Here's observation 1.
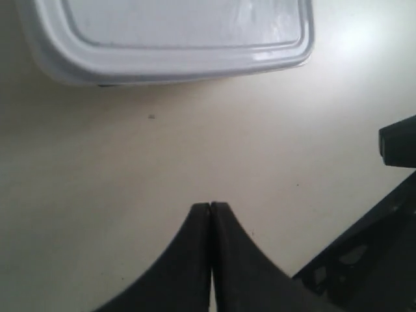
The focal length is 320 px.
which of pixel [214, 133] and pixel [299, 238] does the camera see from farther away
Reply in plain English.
That would be pixel [299, 238].
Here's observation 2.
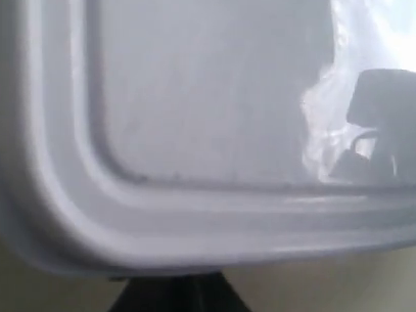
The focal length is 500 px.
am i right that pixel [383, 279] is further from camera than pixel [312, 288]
Yes
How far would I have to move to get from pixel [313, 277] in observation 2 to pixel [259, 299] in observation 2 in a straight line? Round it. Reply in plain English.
Somewhere around 3cm.
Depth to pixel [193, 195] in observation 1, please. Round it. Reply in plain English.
25cm.
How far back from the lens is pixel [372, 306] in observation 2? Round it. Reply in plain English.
Looks like 25cm.
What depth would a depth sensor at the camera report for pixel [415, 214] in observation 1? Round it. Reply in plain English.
The depth is 40cm.
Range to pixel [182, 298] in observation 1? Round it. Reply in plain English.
Around 6cm.
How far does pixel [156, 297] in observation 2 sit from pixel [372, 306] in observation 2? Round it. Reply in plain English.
19cm
